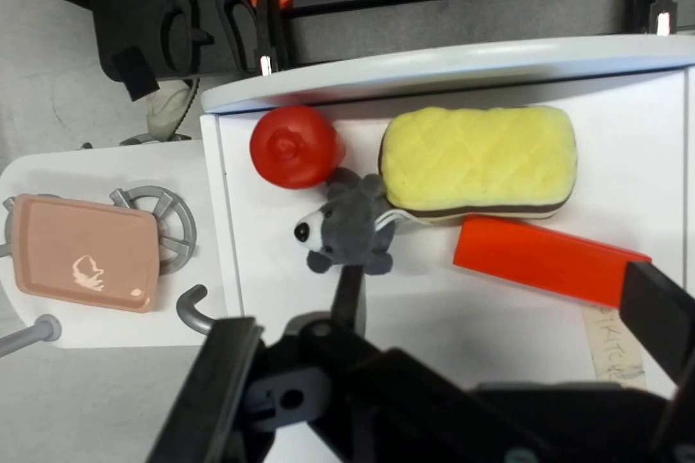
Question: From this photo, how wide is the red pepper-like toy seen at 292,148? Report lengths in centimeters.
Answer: 3.9 centimeters

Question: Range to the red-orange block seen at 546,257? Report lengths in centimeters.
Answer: 23.3 centimeters

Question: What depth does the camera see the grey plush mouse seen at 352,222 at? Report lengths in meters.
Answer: 0.205 meters

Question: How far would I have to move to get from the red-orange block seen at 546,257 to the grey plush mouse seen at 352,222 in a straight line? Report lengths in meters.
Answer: 0.098 meters

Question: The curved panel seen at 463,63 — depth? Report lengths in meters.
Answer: 0.189 meters

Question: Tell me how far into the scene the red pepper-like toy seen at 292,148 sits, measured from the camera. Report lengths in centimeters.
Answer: 20.7 centimeters

